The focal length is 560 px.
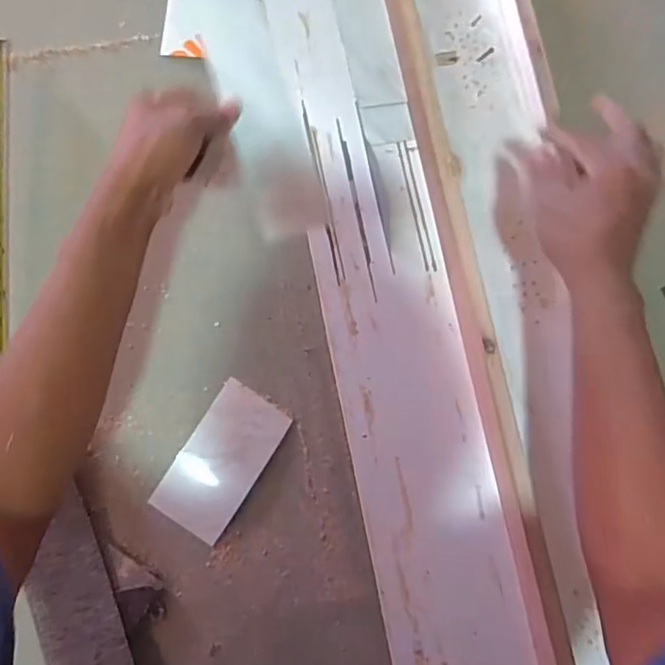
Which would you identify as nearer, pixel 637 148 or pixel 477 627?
pixel 637 148

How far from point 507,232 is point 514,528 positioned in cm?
31.3

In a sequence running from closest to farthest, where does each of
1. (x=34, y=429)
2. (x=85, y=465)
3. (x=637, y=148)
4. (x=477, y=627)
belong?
(x=34, y=429) < (x=637, y=148) < (x=85, y=465) < (x=477, y=627)

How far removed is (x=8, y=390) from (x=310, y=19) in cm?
53.6

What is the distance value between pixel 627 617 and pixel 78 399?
0.410 metres

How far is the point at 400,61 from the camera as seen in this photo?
0.645m

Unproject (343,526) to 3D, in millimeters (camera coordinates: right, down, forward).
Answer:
(6, 198, 584)

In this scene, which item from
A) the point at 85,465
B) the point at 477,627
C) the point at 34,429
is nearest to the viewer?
the point at 34,429

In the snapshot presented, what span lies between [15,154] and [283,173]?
1.049 ft

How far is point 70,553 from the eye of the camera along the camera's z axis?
0.525 metres

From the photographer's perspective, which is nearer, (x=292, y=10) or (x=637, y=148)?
(x=637, y=148)

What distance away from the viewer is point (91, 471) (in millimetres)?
541

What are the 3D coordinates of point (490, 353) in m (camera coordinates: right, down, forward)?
(0.152, 0.020, 0.591)

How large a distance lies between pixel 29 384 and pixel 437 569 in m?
0.441

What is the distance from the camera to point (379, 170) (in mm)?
628

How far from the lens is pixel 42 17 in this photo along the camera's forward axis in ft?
1.934

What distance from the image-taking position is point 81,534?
0.530 m

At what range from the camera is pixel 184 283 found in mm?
575

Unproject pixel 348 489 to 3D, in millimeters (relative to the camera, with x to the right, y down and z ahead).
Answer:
(11, 161, 588)

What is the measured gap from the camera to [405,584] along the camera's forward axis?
1.912ft

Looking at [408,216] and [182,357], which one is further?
[408,216]

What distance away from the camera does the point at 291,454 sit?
583 millimetres

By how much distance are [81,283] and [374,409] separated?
342 mm
